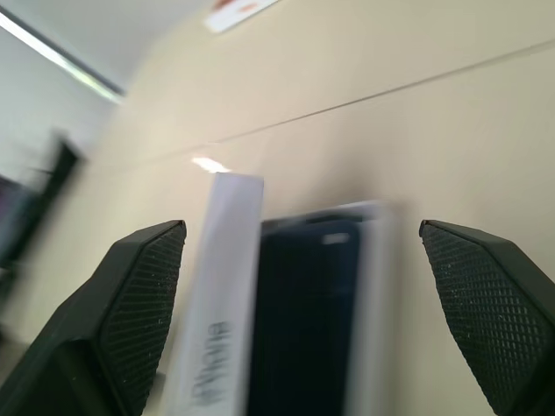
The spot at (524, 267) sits 67 mm from the camera.
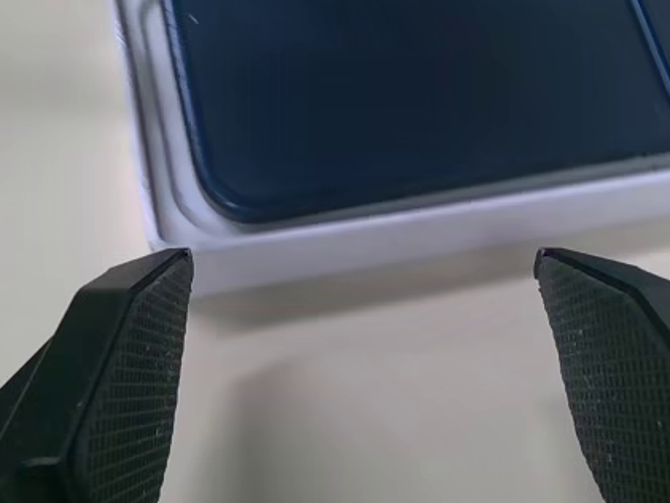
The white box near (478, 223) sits 145 mm from the camera.
